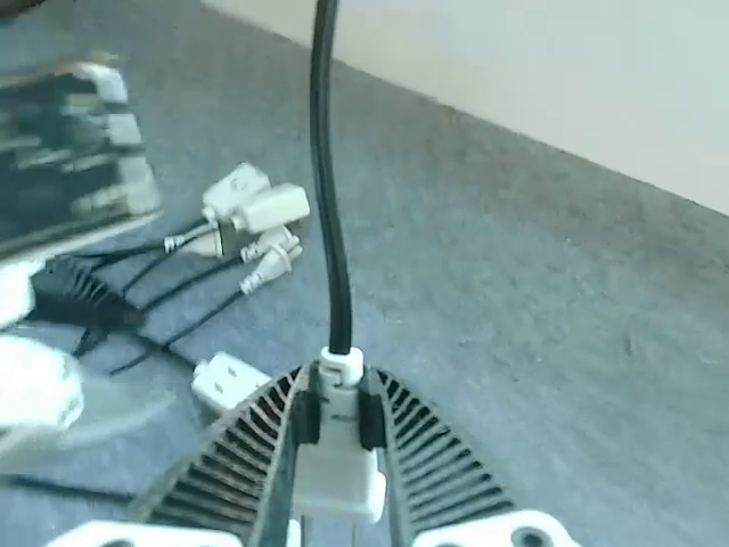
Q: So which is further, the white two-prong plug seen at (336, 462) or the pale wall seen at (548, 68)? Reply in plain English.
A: Comparing the pale wall seen at (548, 68) and the white two-prong plug seen at (336, 462), the more distant object is the pale wall.
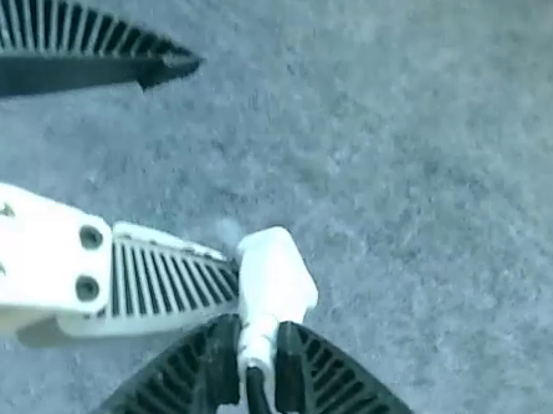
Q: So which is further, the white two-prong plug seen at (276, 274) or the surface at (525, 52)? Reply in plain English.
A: Comparing the surface at (525, 52) and the white two-prong plug seen at (276, 274), the more distant object is the surface at (525, 52).
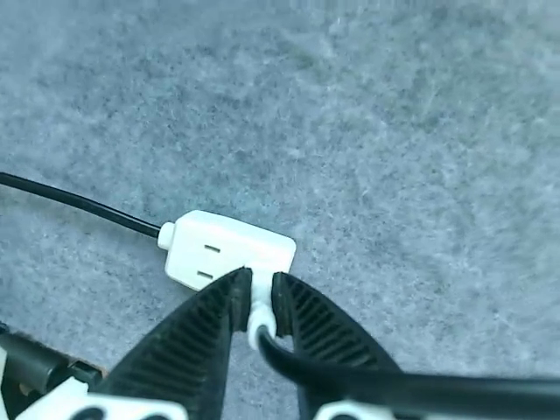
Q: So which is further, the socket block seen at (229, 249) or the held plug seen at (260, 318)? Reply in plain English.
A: Comparing the held plug seen at (260, 318) and the socket block seen at (229, 249), the more distant object is the socket block.
